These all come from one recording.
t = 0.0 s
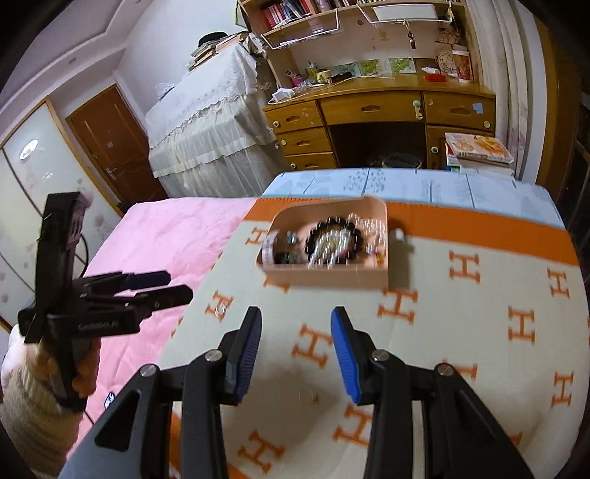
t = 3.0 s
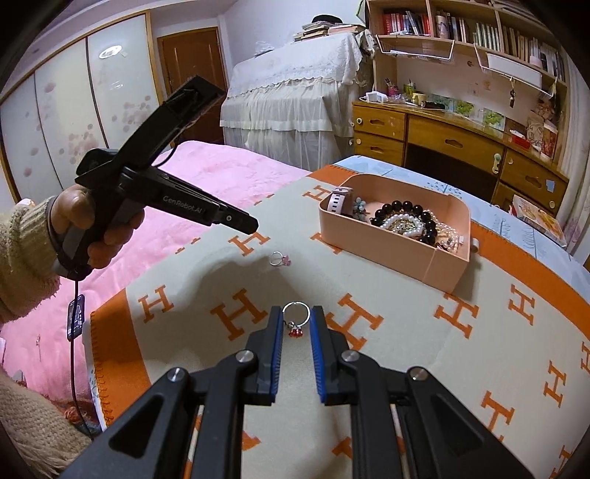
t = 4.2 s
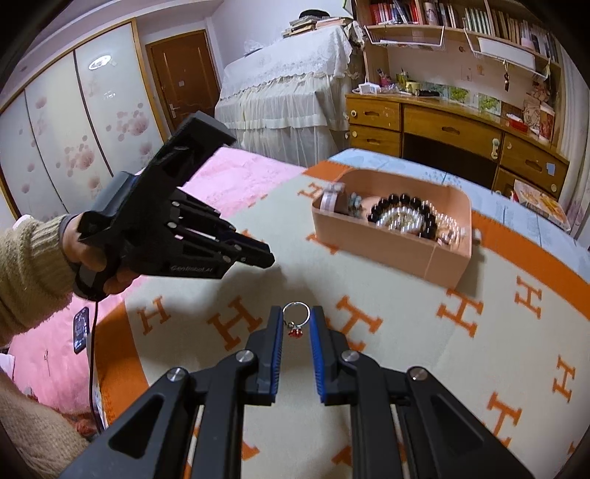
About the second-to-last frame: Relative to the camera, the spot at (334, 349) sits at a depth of 85 mm.
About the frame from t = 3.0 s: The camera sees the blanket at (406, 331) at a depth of 177 mm.
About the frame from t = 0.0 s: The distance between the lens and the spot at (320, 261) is 306 mm.
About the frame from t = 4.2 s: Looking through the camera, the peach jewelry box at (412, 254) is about 194 mm away.
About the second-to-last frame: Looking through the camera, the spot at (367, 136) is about 1090 mm away.
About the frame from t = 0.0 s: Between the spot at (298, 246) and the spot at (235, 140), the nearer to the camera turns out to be the spot at (298, 246).
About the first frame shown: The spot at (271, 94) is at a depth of 1157 mm.
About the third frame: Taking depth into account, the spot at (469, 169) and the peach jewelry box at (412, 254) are 1054 mm apart.
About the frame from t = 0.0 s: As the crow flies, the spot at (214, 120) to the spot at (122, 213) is 1745 mm.
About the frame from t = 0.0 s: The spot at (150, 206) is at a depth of 1264 mm.
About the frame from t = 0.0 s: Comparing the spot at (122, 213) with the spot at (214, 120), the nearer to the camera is the spot at (214, 120).
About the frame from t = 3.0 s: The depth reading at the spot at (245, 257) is 275 mm.
